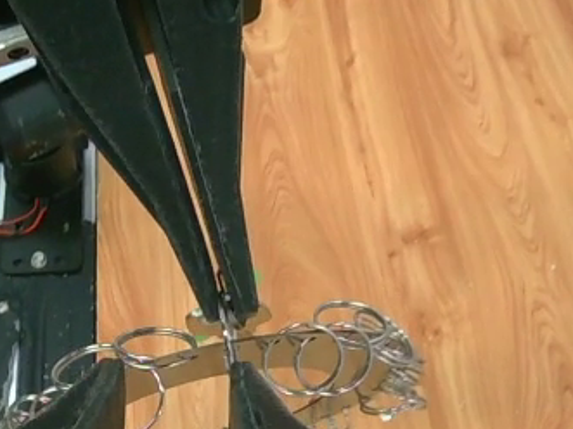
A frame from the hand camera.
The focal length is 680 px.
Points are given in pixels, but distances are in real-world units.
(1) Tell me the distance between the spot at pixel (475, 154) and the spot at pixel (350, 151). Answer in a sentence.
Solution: Measured point to point, the spot at pixel (475, 154) and the spot at pixel (350, 151) are 11.8 cm apart.
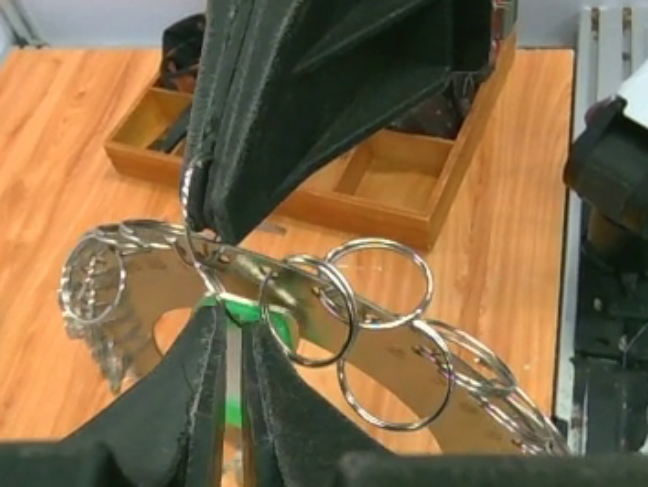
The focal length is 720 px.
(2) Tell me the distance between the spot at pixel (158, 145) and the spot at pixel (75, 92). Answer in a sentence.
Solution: Measured point to point, the spot at pixel (158, 145) and the spot at pixel (75, 92) are 19.1 cm apart.
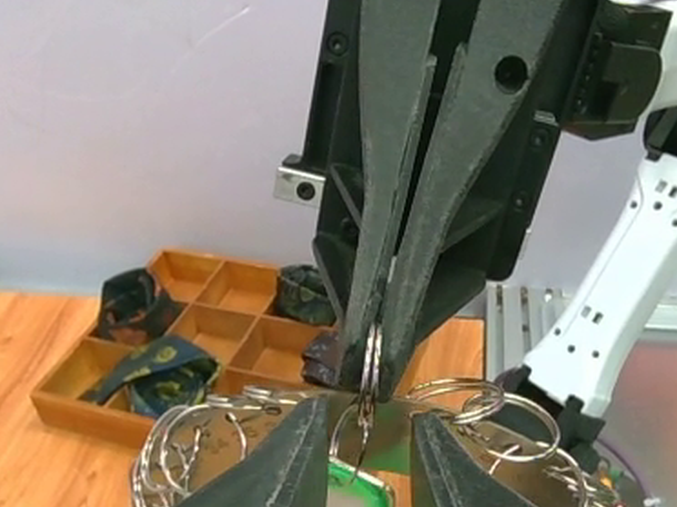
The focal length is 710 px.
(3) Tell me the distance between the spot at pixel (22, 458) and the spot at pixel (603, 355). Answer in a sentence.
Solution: Measured point to point, the spot at pixel (22, 458) and the spot at pixel (603, 355) are 55.3 cm apart.
